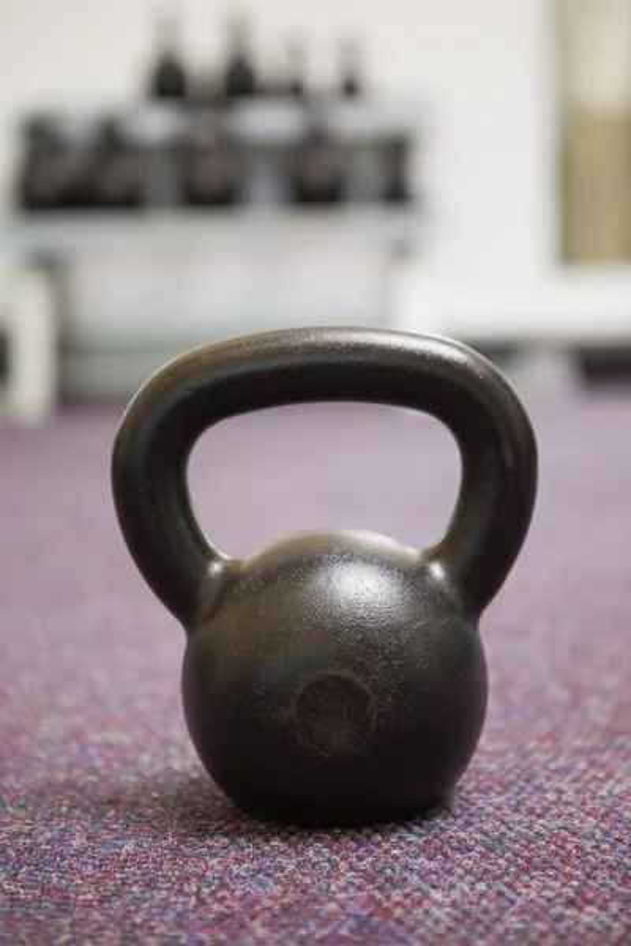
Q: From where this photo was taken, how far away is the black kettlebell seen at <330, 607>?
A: Roughly 879 mm.
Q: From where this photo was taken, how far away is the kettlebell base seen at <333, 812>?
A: Roughly 874 mm.
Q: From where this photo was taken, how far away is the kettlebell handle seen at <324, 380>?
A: Roughly 876 mm.
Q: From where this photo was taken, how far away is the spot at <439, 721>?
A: Roughly 872 mm.
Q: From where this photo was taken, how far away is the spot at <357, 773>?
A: Roughly 862 mm.
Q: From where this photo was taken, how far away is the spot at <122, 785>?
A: Roughly 972 mm.
